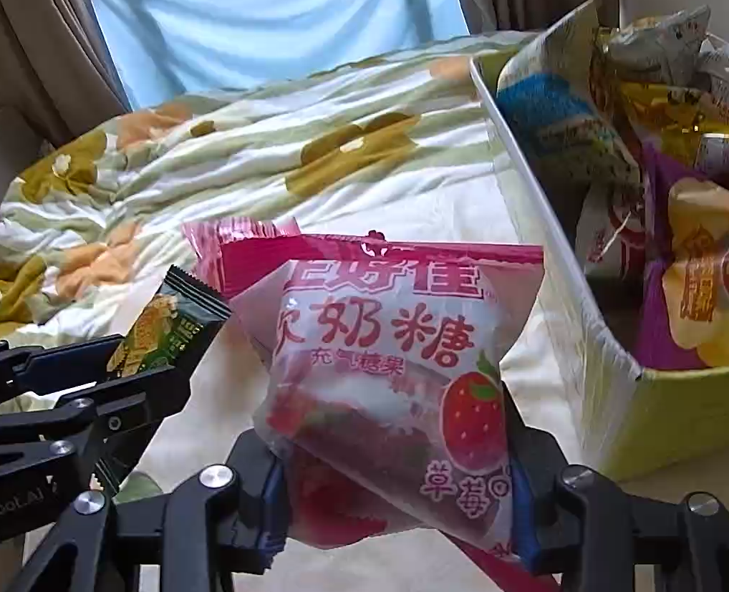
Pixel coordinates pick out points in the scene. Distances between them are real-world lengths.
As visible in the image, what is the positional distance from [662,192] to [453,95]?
2.518 feet

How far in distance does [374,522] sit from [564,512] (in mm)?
44

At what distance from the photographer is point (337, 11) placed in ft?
4.121

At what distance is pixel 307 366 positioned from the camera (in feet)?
0.310

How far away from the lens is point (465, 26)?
50.84 inches

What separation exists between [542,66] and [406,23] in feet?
4.437

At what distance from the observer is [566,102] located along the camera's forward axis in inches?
8.81

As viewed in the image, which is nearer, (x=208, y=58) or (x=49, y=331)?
(x=49, y=331)

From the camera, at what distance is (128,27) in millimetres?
1177

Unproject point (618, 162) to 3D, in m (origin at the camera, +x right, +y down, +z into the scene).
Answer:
(0.146, -0.077, 0.215)

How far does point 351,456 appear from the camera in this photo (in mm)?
87

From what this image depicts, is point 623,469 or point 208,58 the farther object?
point 208,58

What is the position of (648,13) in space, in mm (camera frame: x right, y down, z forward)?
(865, -875, 932)

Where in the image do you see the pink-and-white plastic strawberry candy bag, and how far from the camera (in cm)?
(392, 366), 9.2 cm

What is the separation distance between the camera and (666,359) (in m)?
0.166

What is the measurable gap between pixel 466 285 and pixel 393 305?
0.018 m

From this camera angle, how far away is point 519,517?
0.252 feet

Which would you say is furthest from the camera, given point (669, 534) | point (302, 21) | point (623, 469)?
point (302, 21)
